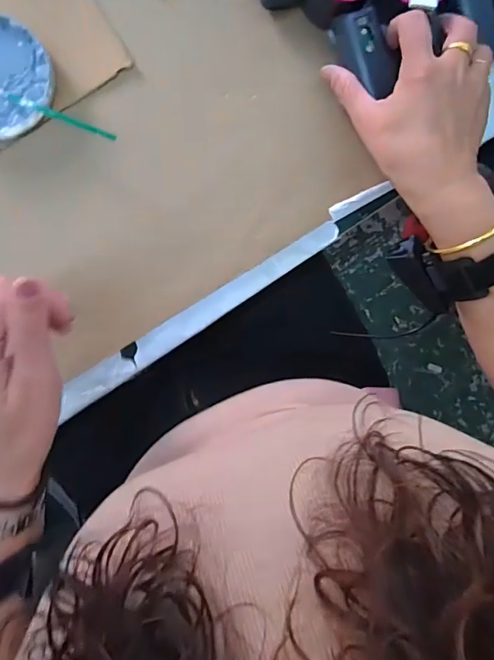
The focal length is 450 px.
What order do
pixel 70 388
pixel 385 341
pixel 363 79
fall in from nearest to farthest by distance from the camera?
pixel 363 79, pixel 70 388, pixel 385 341

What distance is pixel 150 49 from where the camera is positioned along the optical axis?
1.162ft

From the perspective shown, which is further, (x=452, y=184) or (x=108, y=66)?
(x=108, y=66)

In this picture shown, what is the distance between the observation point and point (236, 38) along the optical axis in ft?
1.187

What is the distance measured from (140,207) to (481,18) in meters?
0.347

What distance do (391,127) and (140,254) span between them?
0.769 feet

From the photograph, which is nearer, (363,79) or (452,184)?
(452,184)

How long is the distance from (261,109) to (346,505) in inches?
12.26

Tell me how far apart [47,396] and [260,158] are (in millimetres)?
251

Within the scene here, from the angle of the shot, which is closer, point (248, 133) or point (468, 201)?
point (468, 201)

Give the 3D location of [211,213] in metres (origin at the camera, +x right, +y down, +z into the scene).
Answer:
(-0.032, -0.105, 0.385)

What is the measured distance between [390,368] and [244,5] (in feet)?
3.260

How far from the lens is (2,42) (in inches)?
13.46

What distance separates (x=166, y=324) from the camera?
16.21 inches

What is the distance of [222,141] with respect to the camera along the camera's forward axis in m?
0.368

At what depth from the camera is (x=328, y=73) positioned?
14.04 inches

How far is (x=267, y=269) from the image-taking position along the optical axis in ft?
1.334

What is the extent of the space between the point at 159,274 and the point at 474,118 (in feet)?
0.941

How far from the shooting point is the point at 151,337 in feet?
1.353

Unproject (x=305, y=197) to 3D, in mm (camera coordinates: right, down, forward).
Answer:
(53, -121, 392)

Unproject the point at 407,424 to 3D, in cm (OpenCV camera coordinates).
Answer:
(8.0, 4.4, 23.7)

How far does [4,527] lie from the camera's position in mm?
300

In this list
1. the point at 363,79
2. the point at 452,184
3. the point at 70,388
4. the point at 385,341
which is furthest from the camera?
the point at 385,341
